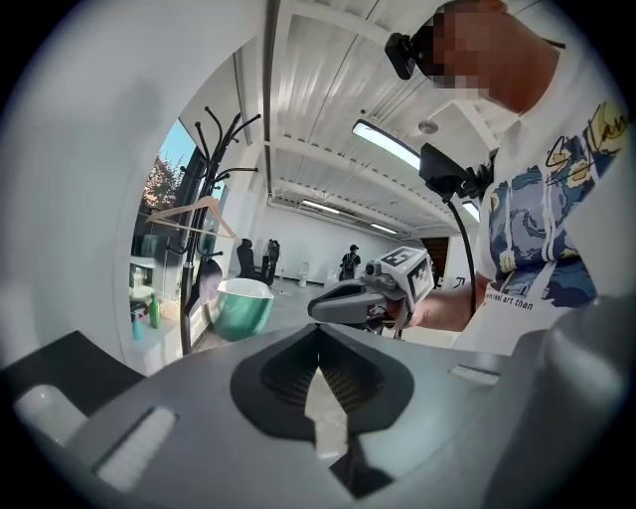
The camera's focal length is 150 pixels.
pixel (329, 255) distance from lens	450 cm.
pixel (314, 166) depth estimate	254 cm.
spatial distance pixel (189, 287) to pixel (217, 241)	153 cm.
